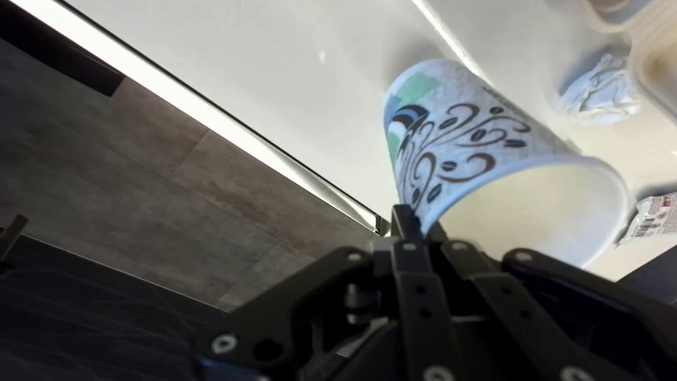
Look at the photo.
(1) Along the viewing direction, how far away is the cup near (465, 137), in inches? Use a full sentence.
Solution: The cup near (465, 137) has a depth from the camera of 5.7 in.
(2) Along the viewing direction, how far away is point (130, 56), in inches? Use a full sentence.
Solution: Point (130, 56) has a depth from the camera of 8.6 in.
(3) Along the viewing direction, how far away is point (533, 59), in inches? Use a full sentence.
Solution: Point (533, 59) has a depth from the camera of 10.1 in.
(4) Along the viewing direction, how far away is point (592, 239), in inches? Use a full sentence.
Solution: Point (592, 239) has a depth from the camera of 6.5 in.
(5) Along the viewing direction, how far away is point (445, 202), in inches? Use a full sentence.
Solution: Point (445, 202) has a depth from the camera of 5.3 in.
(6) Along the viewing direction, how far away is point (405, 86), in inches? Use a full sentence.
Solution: Point (405, 86) has a depth from the camera of 8.2 in.
